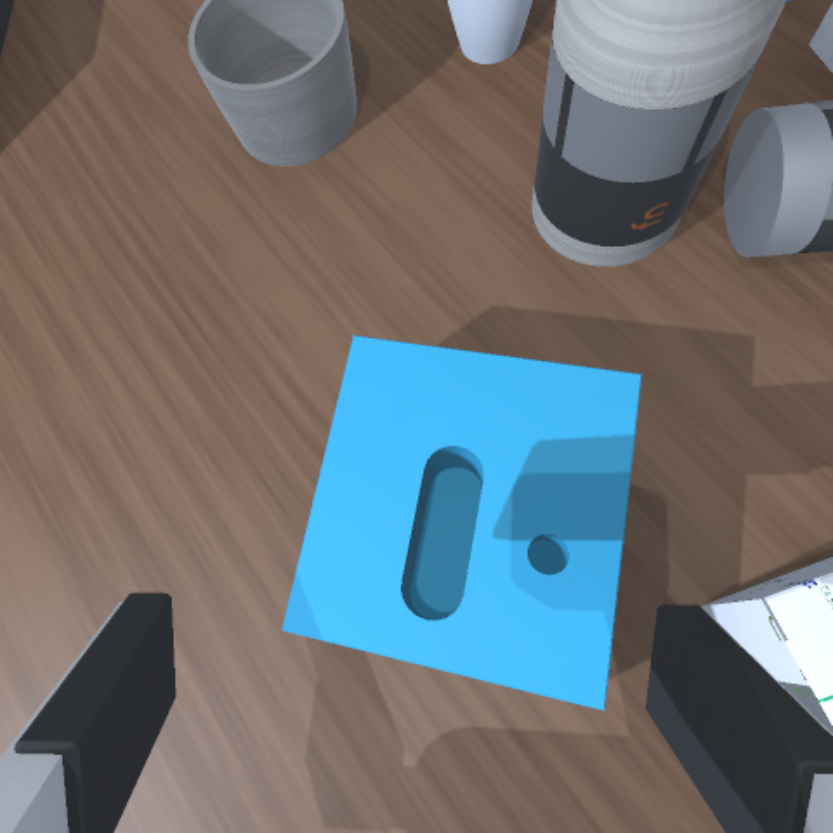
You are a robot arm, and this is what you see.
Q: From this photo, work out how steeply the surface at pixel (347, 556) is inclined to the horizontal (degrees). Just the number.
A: 0
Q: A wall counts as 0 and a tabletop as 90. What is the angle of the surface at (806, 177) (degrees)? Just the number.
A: 57
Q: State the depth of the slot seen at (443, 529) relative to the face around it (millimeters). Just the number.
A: 28
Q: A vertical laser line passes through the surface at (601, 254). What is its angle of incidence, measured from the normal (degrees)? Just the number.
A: 90
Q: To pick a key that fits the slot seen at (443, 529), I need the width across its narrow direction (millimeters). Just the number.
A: 19
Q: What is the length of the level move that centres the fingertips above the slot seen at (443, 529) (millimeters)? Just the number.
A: 33
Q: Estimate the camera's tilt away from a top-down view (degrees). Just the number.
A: 19
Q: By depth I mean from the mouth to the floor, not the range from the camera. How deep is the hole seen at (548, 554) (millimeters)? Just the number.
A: 13
